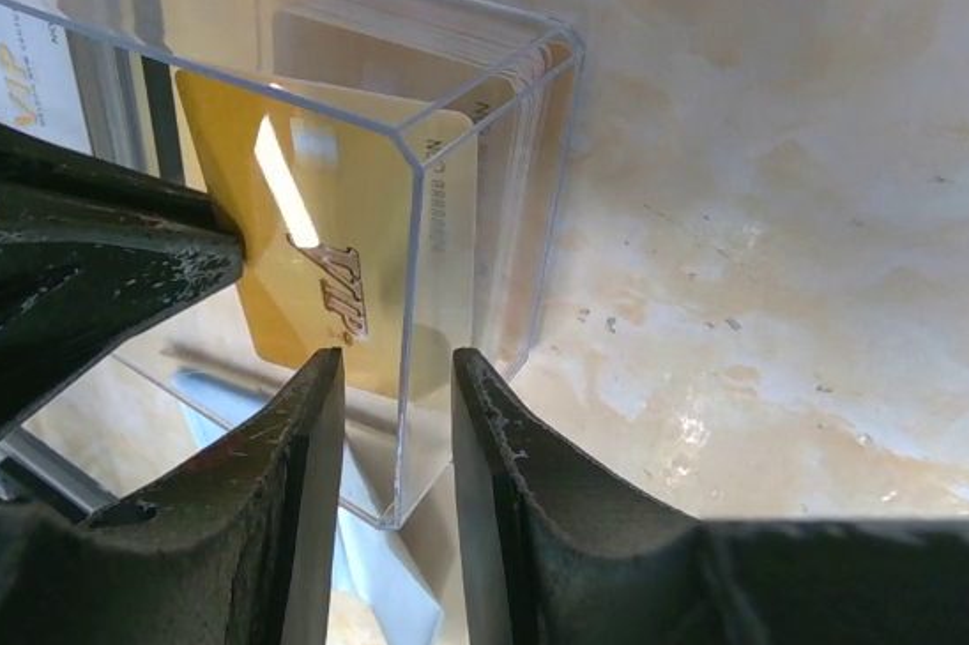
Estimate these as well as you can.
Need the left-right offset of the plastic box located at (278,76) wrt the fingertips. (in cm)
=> 2 cm left to line up with the plastic box located at (278,76).
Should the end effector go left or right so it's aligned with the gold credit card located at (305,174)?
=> The gold credit card located at (305,174)? left.
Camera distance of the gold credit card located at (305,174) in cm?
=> It's 14 cm away.
